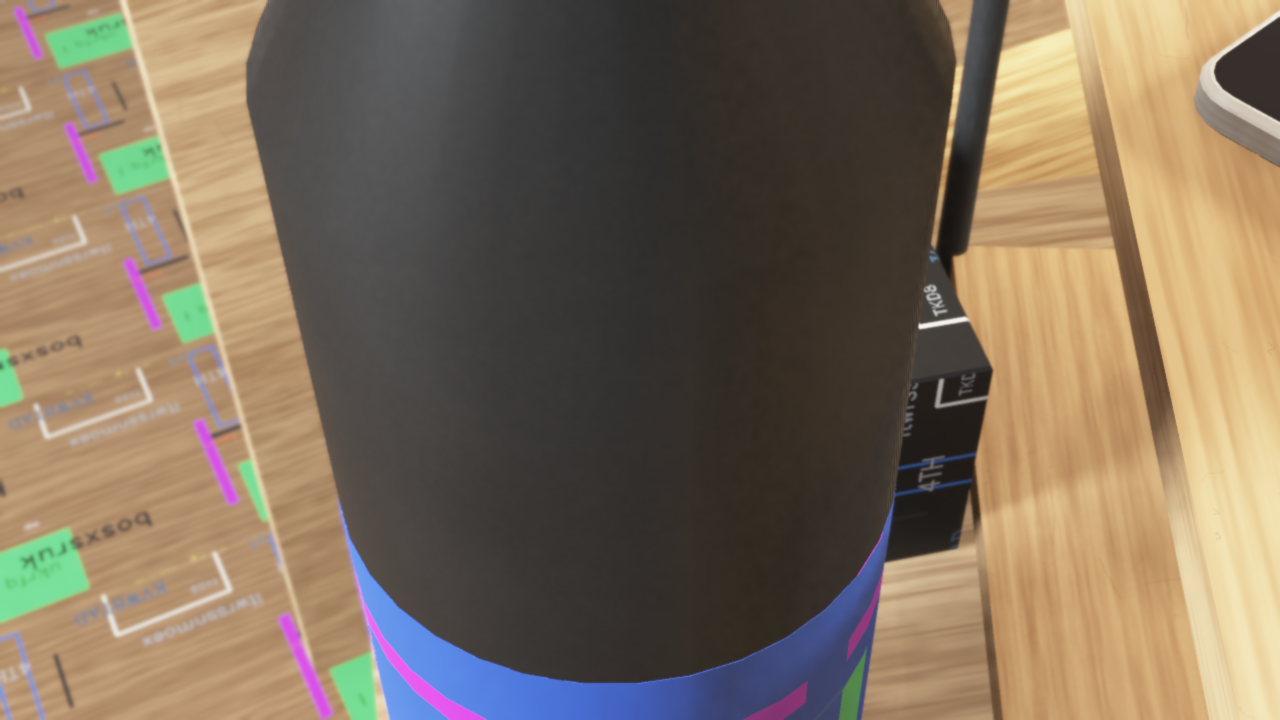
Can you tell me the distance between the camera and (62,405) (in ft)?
4.346

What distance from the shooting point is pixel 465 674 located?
24.9 centimetres

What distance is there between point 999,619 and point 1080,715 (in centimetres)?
3.1

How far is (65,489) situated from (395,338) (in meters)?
1.144

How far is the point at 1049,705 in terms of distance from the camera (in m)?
0.401

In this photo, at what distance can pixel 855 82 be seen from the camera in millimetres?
188

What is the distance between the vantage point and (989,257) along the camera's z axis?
50.4cm

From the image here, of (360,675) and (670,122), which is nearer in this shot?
(670,122)

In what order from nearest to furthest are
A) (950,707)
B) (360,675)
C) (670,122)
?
(670,122) → (950,707) → (360,675)

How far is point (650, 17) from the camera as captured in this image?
175 millimetres

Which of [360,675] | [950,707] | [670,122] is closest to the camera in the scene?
[670,122]

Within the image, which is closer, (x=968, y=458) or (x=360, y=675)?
(x=968, y=458)

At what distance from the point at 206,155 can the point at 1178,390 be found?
0.653 m

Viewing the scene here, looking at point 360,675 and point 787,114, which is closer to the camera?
point 787,114

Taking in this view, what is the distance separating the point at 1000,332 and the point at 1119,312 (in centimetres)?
3.6

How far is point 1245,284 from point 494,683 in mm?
134

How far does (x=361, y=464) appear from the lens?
229 mm

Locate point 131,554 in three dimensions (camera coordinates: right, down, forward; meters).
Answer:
(-0.364, 0.139, 1.226)

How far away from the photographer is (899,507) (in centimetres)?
42.7

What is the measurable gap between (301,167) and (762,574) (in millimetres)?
83

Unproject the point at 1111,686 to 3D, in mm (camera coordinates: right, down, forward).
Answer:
(111, 77, 404)

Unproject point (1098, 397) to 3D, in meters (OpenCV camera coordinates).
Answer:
(0.125, 0.010, 0.466)

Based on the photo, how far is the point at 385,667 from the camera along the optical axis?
0.910 feet
